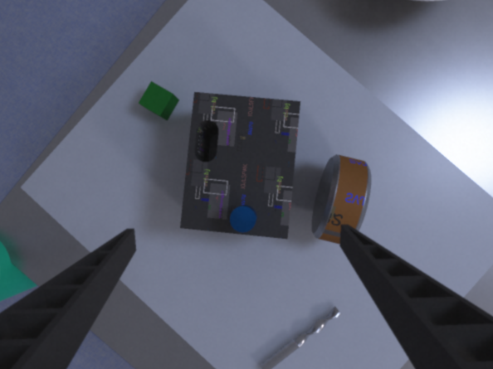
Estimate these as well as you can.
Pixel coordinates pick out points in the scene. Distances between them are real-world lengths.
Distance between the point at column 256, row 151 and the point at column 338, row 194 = 8.1 centimetres
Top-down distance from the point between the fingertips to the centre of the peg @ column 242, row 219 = 0.9 centimetres
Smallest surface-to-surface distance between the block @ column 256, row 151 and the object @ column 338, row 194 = 2.7 centimetres
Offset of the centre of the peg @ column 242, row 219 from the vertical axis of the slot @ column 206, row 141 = 7.6 centimetres
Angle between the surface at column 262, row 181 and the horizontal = 0°
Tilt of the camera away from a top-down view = 3°
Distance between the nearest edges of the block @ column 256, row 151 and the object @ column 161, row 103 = 3.5 centimetres
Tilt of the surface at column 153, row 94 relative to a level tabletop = 0°
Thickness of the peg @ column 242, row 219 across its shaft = 2.2 centimetres
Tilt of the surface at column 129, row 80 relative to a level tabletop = 0°
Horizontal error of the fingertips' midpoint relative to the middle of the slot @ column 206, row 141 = 7.7 centimetres
